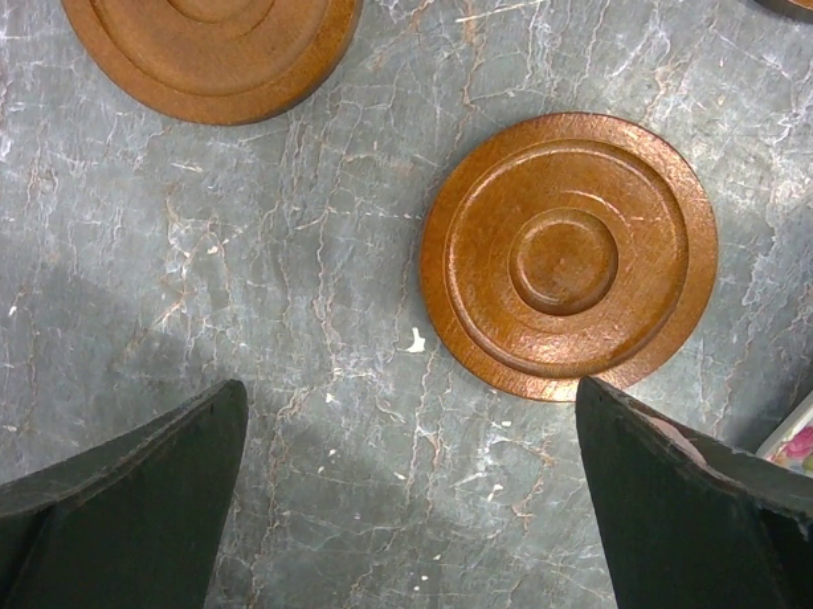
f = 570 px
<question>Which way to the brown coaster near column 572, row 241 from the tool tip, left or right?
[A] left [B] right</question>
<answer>B</answer>
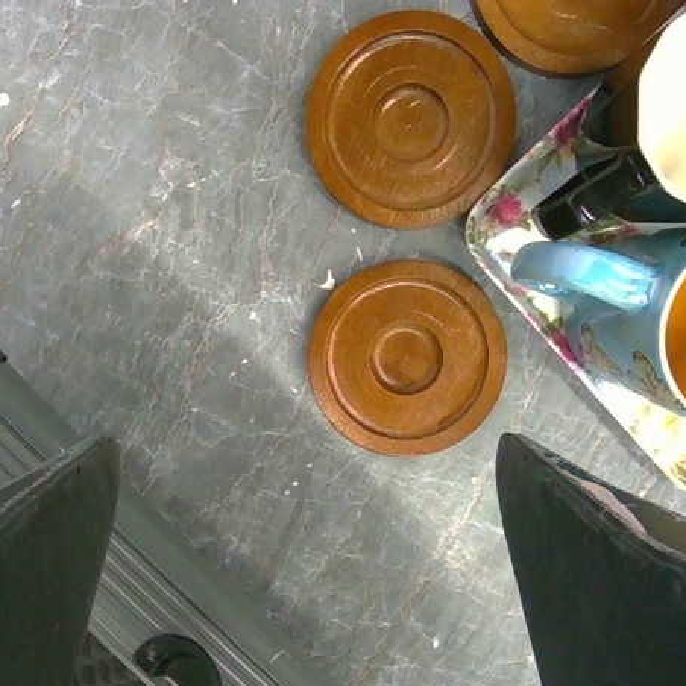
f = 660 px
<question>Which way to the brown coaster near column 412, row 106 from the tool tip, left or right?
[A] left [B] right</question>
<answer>B</answer>
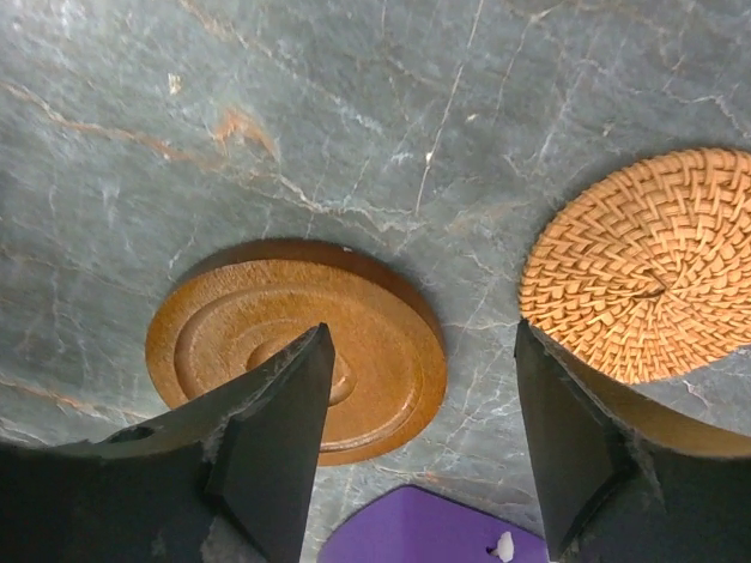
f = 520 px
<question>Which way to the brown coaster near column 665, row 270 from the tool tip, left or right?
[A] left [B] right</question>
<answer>B</answer>
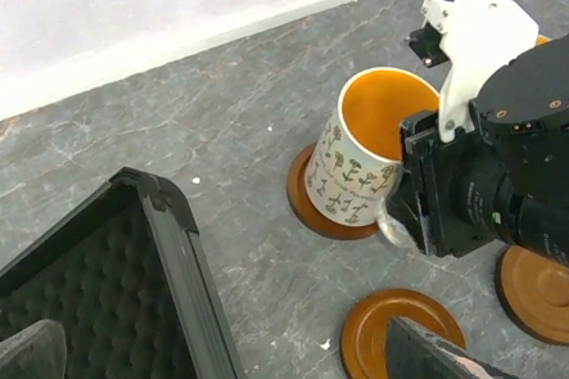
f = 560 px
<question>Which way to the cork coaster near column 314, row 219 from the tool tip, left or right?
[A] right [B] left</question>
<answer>A</answer>
